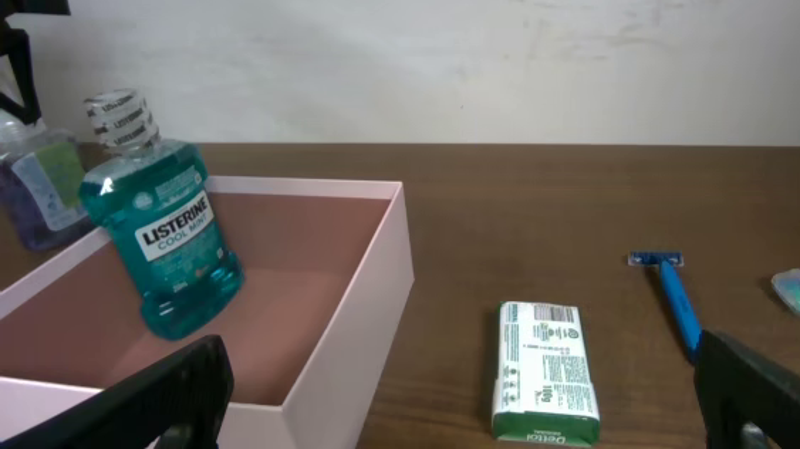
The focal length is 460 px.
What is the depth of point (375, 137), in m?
0.650
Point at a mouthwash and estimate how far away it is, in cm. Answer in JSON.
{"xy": [144, 195], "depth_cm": 28.5}
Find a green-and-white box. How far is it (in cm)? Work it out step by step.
Pixel: (544, 398)
Opposite edges: (498, 370), (588, 376)
Size in the image = √((588 − 498)² + (376 − 370)²) = 90 px
Real size ≈ 5.1 cm
Distance from the camera = focal length × real size ÷ size in the image = 460 × 5.1 ÷ 90 = 26.1 cm
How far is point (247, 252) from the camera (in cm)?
39.7
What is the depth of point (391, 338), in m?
0.327
